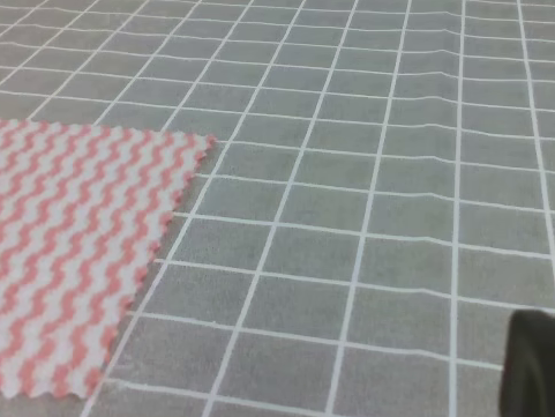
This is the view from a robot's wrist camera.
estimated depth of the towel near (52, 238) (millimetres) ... 372
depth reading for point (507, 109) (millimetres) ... 473
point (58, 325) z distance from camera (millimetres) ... 320
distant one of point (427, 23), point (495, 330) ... point (427, 23)
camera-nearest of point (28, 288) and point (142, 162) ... point (28, 288)
